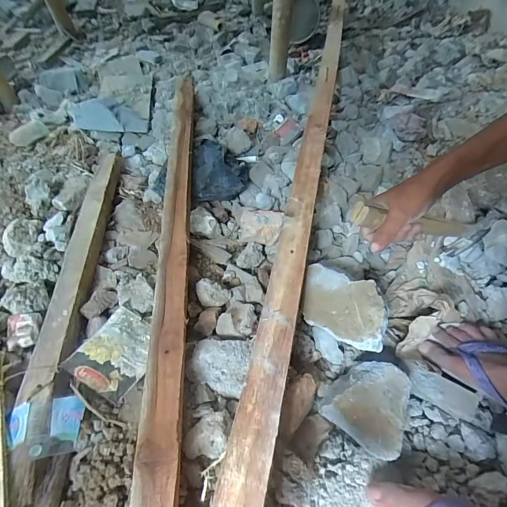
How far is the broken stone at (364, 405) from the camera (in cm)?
47.6
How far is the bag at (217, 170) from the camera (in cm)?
83.0
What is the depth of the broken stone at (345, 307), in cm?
52.9
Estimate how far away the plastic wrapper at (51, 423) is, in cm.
46.0
